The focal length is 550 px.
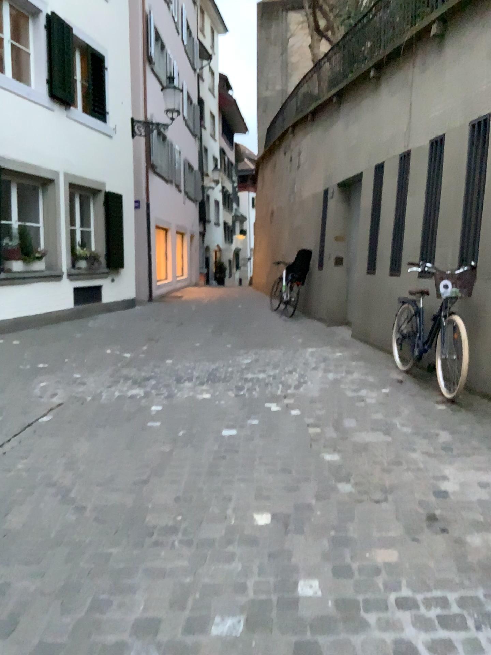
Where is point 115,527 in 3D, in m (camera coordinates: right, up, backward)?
(-0.63, -1.01, -2.68)

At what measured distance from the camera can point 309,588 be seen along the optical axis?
214 centimetres

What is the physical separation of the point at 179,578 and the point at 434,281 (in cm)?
359

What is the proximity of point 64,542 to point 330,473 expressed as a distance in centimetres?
154

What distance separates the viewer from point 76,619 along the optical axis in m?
1.98

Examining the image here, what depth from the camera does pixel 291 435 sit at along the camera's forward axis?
4.02 m

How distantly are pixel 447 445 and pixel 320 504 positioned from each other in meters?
1.29

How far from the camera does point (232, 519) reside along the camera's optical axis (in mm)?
2732

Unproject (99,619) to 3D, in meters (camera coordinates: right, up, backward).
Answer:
(-0.52, -1.08, -1.98)

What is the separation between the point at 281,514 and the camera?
2.77m

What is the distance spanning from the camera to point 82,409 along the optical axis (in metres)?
4.78

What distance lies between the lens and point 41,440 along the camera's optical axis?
4.05 m

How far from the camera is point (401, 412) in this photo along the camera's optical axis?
14.8ft

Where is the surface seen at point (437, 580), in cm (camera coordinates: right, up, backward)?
(76, -103, -217)

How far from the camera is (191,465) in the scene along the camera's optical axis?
3.46 m

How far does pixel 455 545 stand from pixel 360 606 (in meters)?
0.66
